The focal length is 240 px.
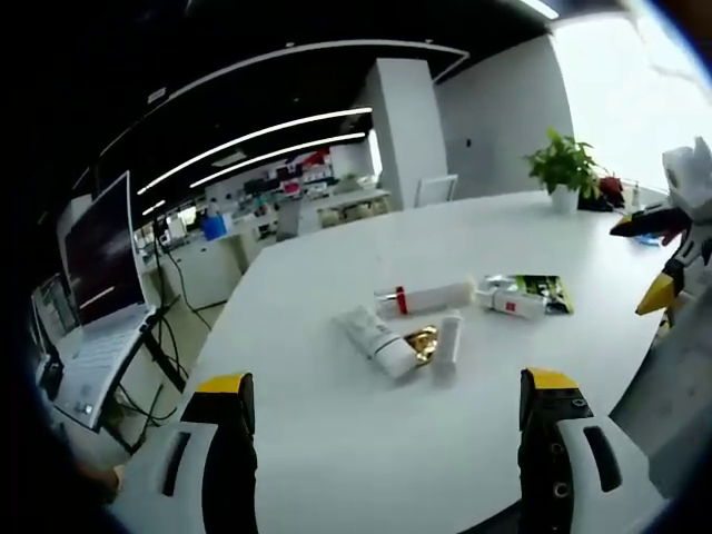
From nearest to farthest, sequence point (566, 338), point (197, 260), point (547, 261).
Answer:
point (566, 338), point (547, 261), point (197, 260)

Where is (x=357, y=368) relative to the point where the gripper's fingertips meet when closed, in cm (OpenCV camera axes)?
(-2.6, 7.1, 16.0)

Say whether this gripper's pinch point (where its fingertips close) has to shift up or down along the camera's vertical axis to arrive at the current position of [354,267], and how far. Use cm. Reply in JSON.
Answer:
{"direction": "up", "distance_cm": 6.7}

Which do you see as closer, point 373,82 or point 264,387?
point 264,387

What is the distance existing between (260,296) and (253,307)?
2.12 inches

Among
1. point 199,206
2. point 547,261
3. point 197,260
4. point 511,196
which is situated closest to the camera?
point 547,261

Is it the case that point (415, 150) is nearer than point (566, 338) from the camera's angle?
No

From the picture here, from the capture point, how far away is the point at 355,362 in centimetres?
29.7

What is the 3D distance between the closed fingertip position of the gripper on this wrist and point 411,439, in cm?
12.6

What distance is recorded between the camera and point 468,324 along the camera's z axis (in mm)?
322

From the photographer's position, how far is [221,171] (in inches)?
167.13

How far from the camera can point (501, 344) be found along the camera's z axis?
270 millimetres

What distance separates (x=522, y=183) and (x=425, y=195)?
5.888 feet

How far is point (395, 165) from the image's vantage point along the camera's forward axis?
8.366 ft

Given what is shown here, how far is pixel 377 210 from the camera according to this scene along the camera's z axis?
12.183ft

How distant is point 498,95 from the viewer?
195.7 cm

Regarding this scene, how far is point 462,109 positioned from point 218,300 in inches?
156.72

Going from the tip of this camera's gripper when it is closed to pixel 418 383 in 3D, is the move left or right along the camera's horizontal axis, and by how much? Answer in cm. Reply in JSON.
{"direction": "right", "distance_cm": 4.7}

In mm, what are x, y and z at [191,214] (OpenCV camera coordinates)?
(-4386, -1394, 4054)

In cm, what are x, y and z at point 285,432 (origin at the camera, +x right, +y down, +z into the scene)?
(-10.5, 17.5, 20.3)

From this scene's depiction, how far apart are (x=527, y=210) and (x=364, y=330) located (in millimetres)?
933

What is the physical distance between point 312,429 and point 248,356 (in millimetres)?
195

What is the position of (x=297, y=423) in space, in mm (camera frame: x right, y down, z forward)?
(-93, 167, 214)

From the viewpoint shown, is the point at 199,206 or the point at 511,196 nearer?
the point at 511,196

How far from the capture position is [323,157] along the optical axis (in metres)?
4.652

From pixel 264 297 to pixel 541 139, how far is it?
278.1 centimetres

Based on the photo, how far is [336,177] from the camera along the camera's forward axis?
16.408 feet
